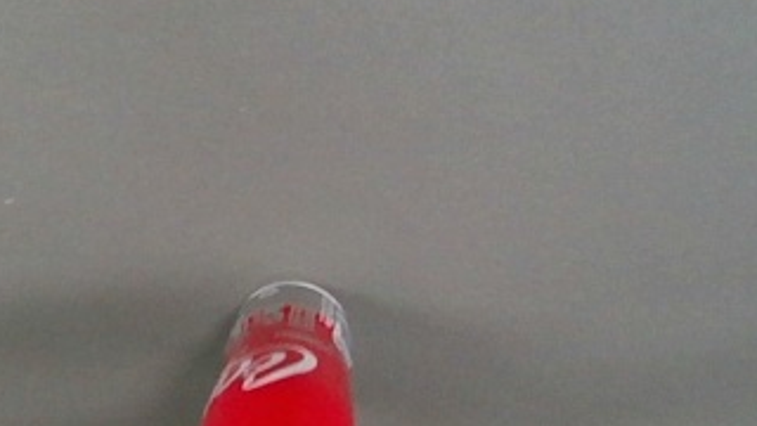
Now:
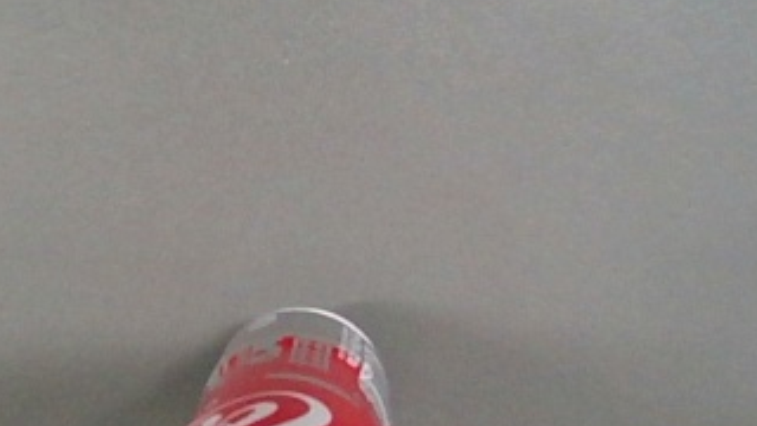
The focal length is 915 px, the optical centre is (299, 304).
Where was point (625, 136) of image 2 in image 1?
[501, 167]
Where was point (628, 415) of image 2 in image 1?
[508, 381]
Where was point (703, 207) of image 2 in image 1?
[563, 221]
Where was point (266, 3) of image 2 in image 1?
[219, 68]
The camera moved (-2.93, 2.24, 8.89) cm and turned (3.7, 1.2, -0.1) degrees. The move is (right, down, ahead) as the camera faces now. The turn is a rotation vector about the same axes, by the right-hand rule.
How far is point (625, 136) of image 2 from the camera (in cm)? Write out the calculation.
Match in image 1: (501, 167)
Lens distortion: small
With the camera's turn undone = (501, 167) rotated by (-3.7, -1.2, 0.1) degrees = (480, 228)
Parallax in x = 480 − 625 = -145 px
Pixels from centre = 480 − 299 = 181 px
Depth = (focal length × move right − pixels from centre × move ahead) ÷ parallax = (915 × (-2.93) − 181 × 8.89) ÷ (-145) = (-2680.95 − 1609.09) ÷ (-145) = -4290.04 ÷ (-145) = 29.6 cm
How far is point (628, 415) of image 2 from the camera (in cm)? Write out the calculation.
Match in image 1: (508, 381)
Lens distortion: small
With the camera's turn undone = (508, 381) rotated by (-3.7, -1.2, 0.1) degrees = (489, 441)
Parallax in x = 489 − 628 = -139 px
Pixels from centre = 489 − 299 = 190 px
Depth = (focal length × move right − pixels from centre × move ahead) ÷ parallax = (915 × (-2.93) − 190 × 8.89) ÷ (-139) = (-2680.95 − 1689.1) ÷ (-139) = -4370.05 ÷ (-139) = 31.4 cm
